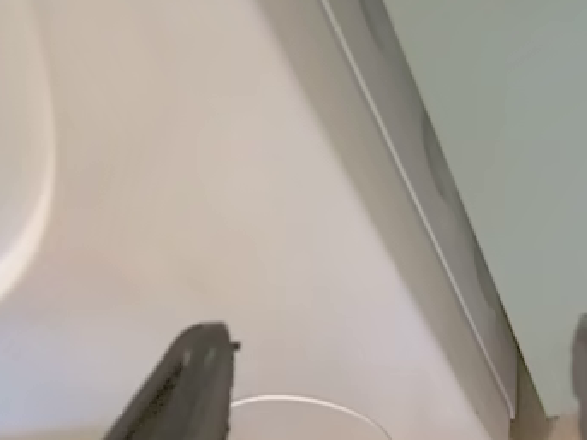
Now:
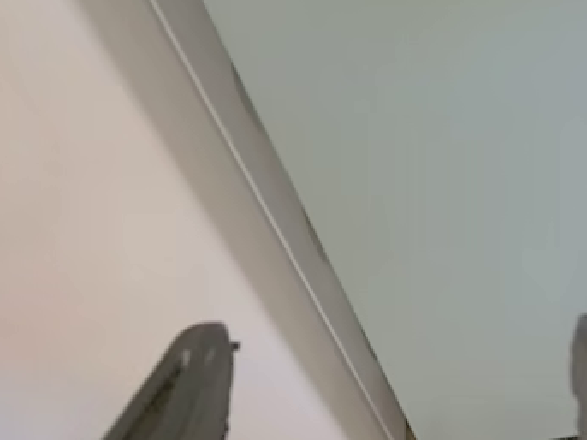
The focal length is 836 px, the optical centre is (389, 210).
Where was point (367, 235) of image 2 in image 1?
[503, 166]
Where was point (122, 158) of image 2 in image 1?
[237, 72]
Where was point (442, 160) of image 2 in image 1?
out of view
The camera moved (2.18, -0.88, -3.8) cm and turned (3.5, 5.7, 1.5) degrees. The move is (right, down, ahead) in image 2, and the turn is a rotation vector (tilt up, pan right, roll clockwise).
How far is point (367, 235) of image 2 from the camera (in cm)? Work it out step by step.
In image 1: (503, 166)
Lens distortion: small
With the camera's turn undone = (503, 166) rotated by (-3.5, -5.7, -1.5) degrees = (419, 215)
Disparity in x = 419 − 367 = 52 px
Pixels from centre = 419 − 389 = 30 px
Depth = (focal length × move right − pixels from centre × move ahead) ÷ disparity = (836 × 2.18 − 30 × (-3.8)) ÷ 52 = (1822.48 − (-114)) ÷ 52 = 1936.48 ÷ 52 = 37.2 cm
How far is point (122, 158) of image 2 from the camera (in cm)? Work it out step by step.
In image 1: (237, 72)
Lens distortion: small
With the camera's turn undone = (237, 72) rotated by (-3.5, -5.7, -1.5) degrees = (148, 127)
Disparity in y = 127 − 158 = -31 px
Pixels from centre = 127 − 210 = -83 px
Depth = (focal length × move down − pixels from centre × move ahead) ÷ disparity = (836 × (-0.88) − (-83) × (-3.8)) ÷ (-31) = (-735.68 − 315.4) ÷ (-31) = -1051.08 ÷ (-31) = 33.9 cm
